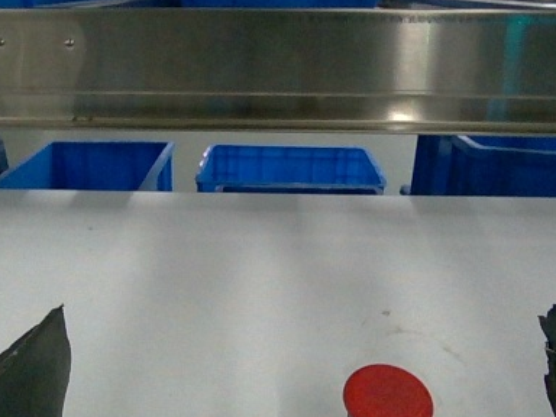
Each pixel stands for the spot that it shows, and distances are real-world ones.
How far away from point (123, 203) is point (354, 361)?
0.915ft

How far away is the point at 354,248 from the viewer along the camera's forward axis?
492mm

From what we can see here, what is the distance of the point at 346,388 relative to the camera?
26.1 centimetres

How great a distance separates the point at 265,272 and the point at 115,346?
131 mm

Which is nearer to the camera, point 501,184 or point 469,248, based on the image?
point 469,248

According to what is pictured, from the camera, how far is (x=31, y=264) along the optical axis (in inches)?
18.23

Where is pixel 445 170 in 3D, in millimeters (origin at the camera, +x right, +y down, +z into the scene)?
(256, -58, 909)

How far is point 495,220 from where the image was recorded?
0.535 meters

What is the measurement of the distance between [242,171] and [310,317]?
3.557 feet

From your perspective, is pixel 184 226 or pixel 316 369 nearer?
pixel 316 369

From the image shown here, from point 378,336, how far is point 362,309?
29 mm

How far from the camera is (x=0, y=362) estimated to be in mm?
81

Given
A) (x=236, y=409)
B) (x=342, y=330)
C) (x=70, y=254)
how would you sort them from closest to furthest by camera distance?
1. (x=236, y=409)
2. (x=342, y=330)
3. (x=70, y=254)

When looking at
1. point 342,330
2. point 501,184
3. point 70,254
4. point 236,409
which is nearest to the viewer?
point 236,409

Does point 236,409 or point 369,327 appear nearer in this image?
point 236,409

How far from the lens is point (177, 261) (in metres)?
0.471

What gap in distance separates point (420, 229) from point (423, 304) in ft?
0.347

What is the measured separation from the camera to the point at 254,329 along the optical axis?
0.402m

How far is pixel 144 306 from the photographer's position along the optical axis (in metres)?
0.422

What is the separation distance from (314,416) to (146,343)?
0.406ft

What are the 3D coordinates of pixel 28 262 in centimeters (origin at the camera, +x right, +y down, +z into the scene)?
(-20.3, 4.4, 46.5)

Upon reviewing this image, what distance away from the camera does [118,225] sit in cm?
51.6

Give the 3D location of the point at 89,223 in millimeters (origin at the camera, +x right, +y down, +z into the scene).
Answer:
(-169, 14, 517)
